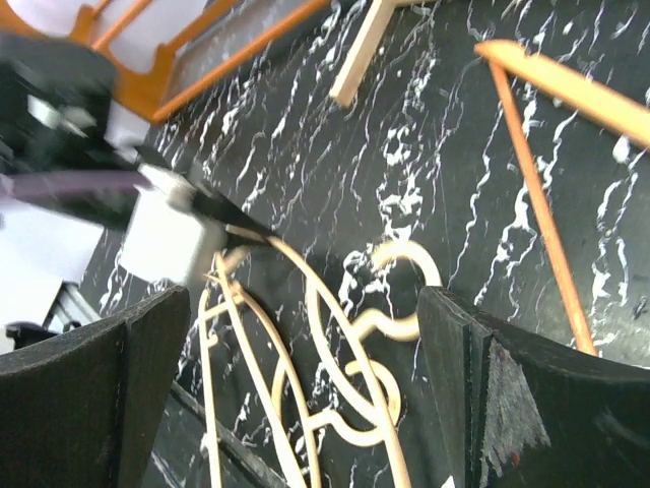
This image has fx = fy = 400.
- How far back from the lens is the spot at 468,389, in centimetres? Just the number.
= 10.3
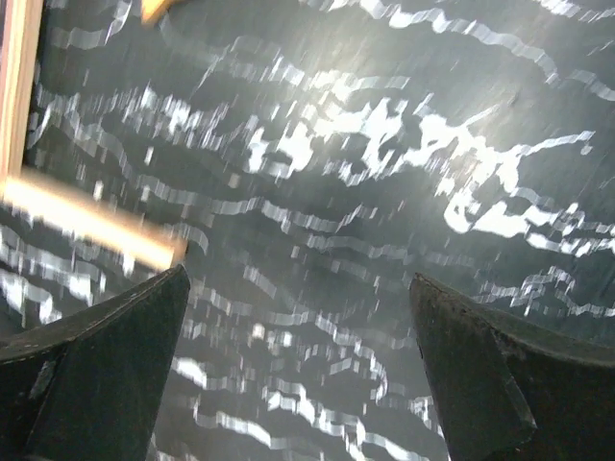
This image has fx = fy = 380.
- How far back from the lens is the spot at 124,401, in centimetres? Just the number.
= 9.9
